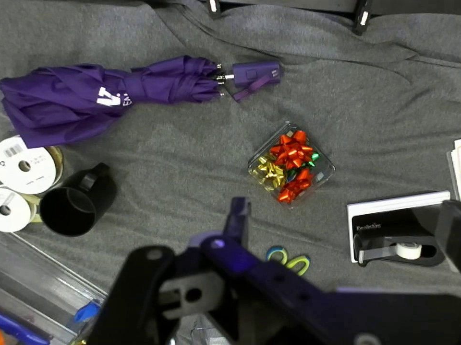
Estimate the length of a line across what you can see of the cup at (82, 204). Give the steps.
Physical size ≈ 8.2 cm
Endpoints: (65, 180), (95, 222)
Size in pixels = sqrt((95 - 65)^2 + (222 - 180)^2) = 52 px
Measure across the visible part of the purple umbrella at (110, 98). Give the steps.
Physical size ≈ 30.3 cm
Endpoints: (6, 111), (217, 85)
Size in pixels = sqrt((217 - 6)^2 + (111 - 85)^2) = 213 px
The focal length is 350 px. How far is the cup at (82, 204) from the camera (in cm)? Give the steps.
Depth = focal length * physical size / size in pixels = 350 * 8.2 / 52 = 55.2 cm
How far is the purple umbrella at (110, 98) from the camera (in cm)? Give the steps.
Depth = focal length * physical size / size in pixels = 350 * 30.3 / 213 = 49.8 cm
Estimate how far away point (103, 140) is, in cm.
59.6
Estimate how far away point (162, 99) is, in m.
0.524
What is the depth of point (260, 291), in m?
0.087
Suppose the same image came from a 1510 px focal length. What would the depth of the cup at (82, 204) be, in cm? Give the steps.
Depth = focal length * physical size / size in pixels = 1510 * 8.2 / 52 = 238.1 cm
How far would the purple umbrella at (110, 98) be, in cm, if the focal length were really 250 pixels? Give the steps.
Depth = focal length * physical size / size in pixels = 250 * 30.3 / 213 = 35.6 cm
